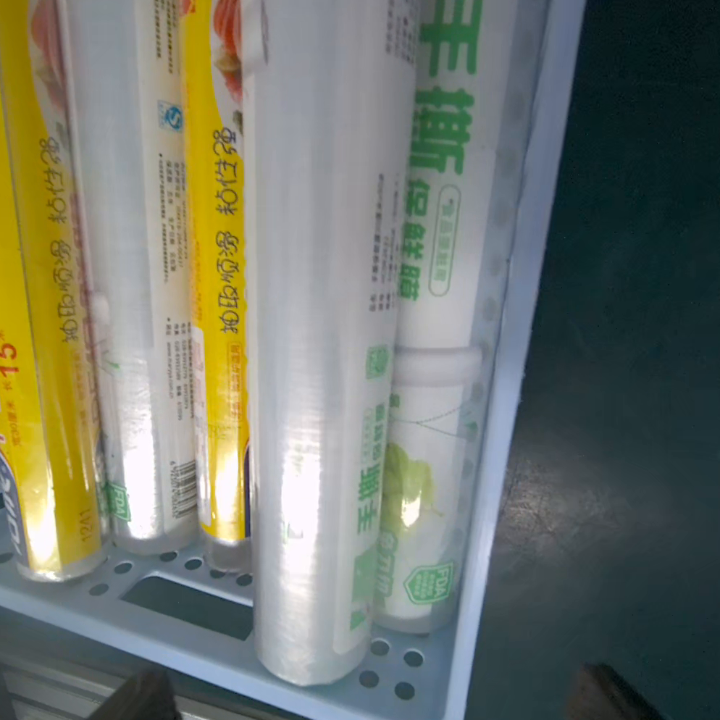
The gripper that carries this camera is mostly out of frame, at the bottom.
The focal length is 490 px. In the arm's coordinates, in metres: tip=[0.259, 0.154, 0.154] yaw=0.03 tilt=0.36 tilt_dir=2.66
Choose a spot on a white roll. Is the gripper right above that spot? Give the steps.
White roll: pixel (325, 55)
Going straight down, the gripper lands at: (451, 497)
Offset right in the image ~ -0.030 m
Offset up in the image ~ 0.122 m
Image right, in the arm's axes = (cos(yaw), sin(yaw)) = (cos(0.03), sin(0.03)) = (1.000, 0.030)
Image up, in the arm's axes = (-sin(yaw), cos(yaw)) = (-0.030, 1.000)
Move = offset right * image right + offset up * image up = -0.030 * (1.000, 0.030) + 0.122 * (-0.030, 1.000) = (-0.034, 0.121) m
Target = tip + move = (0.259, 0.154) + (-0.034, 0.121) = (0.225, 0.275) m
Distance to move = sqrt((-0.034)**2 + 0.121**2) = 0.126 m
Lined up (within 0.02 m)? 0.126 >= 0.02, so no
